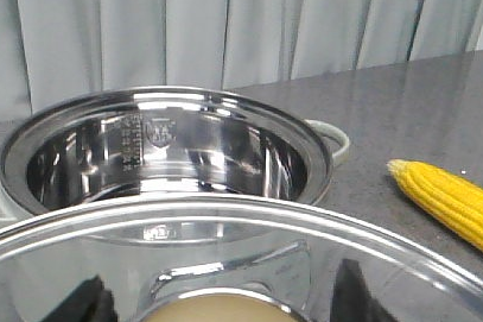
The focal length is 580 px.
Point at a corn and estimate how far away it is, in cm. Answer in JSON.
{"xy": [477, 215], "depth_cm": 55.1}
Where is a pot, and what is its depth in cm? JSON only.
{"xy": [140, 139], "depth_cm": 52.3}
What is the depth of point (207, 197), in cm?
19.4
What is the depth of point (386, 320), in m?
0.10
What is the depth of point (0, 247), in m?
0.17
